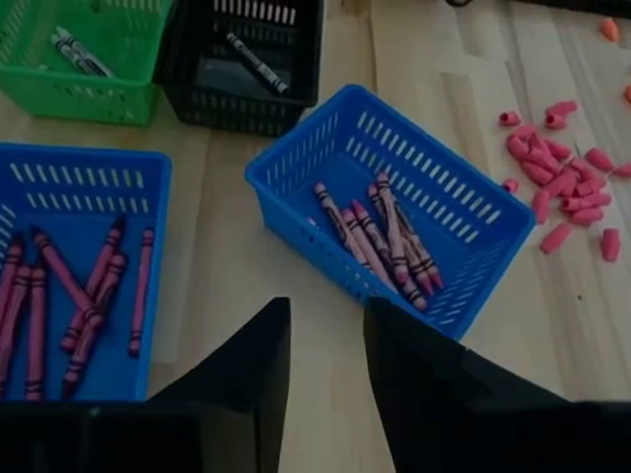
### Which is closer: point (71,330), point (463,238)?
point (71,330)

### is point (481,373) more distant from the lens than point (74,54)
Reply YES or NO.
NO

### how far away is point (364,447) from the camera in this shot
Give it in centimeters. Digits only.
24.9

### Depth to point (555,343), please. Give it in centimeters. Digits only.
30.4

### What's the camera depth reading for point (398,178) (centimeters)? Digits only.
32.0

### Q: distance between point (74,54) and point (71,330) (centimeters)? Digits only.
22.4

